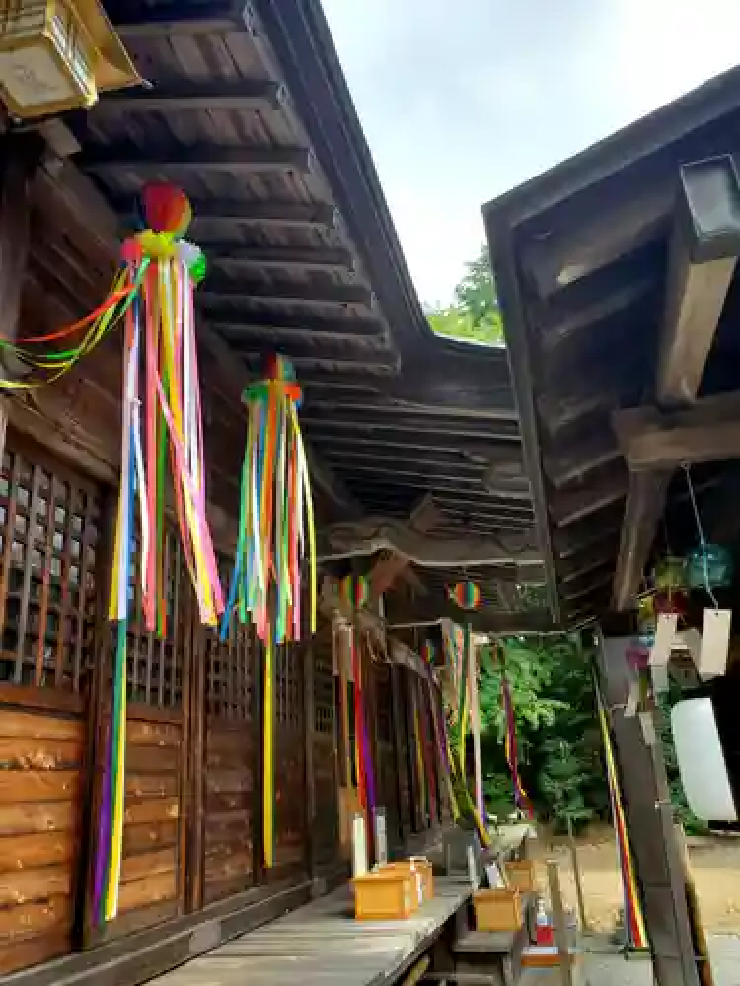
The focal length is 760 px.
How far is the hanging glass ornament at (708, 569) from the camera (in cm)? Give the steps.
Opposite edges: (685, 567), (731, 567)
Actual size ≈ 23.1 cm
Size in the image = 731 - 685 = 46 px
Distance = focal length × actual size / size in the image = 760 × 23.1 / 46 = 381.7 cm
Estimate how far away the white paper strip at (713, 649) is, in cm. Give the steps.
Opposite edges: (719, 608), (709, 680)
Actual size ≈ 31.3 cm
Size in the image = √((719 - 709)² + (680 - 608)²) = 73 px
Distance = focal length × actual size / size in the image = 760 × 31.3 / 73 = 325.9 cm
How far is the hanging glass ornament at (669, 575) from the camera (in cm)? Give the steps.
Opposite edges: (669, 555), (669, 589)
Actual size ≈ 19.0 cm
Size in the image = 589 - 555 = 34 px
Distance = focal length × actual size / size in the image = 760 × 19.0 / 34 = 424.7 cm
